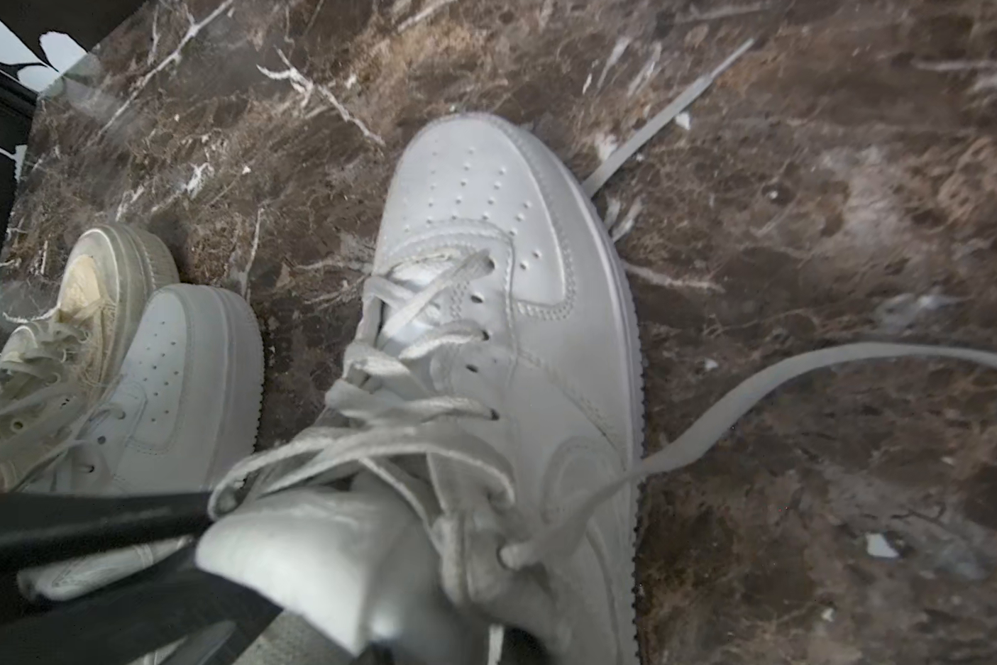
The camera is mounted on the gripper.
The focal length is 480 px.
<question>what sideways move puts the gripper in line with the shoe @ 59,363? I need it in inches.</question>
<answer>Left by 9.7 in</answer>
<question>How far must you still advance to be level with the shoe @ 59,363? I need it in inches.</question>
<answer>~8.3 in</answer>
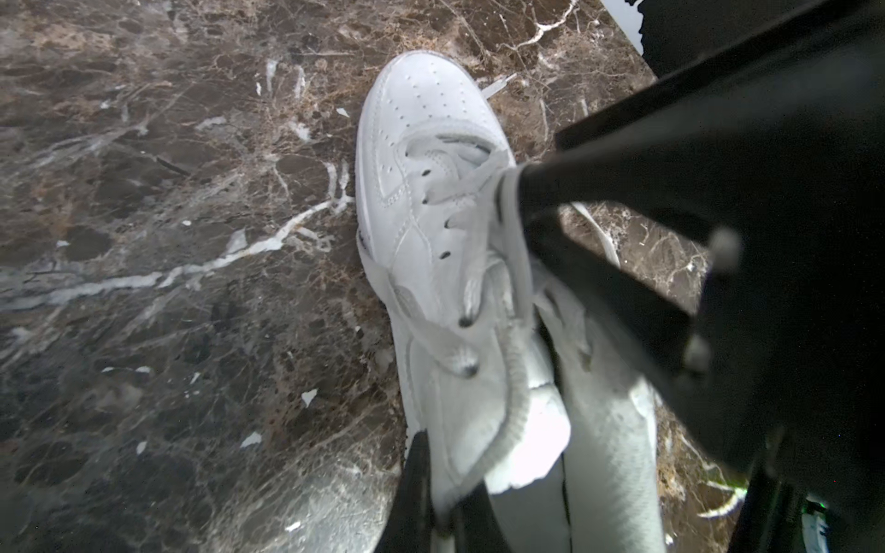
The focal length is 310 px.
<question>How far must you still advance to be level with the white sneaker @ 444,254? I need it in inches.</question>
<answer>~1.2 in</answer>
